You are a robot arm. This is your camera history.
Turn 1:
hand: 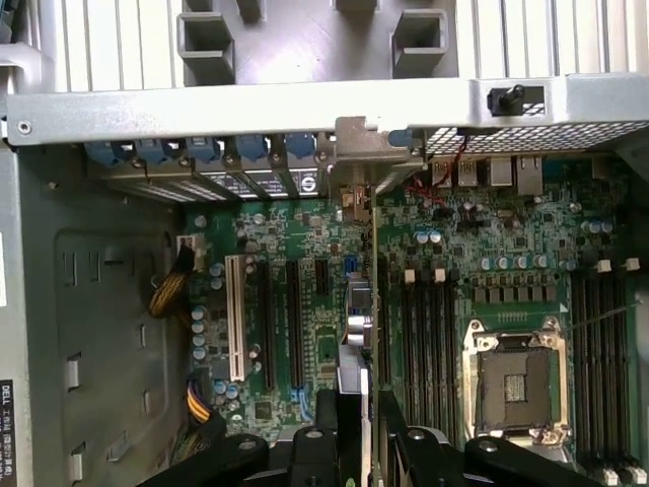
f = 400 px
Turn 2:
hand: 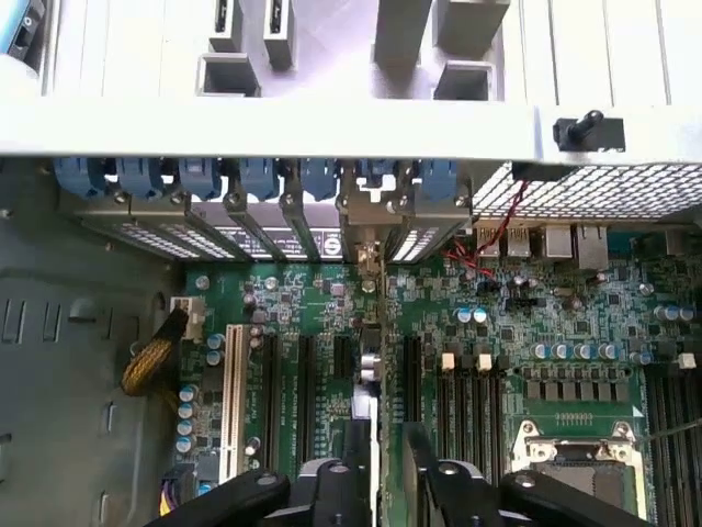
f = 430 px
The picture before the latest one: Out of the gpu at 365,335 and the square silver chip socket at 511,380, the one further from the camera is the square silver chip socket.
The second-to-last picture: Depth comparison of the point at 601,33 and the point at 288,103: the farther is the point at 601,33.
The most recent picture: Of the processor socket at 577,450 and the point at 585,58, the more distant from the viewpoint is the point at 585,58.
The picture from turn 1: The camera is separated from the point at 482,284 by 286 millimeters.
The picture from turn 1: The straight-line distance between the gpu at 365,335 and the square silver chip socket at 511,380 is 206 millimeters.
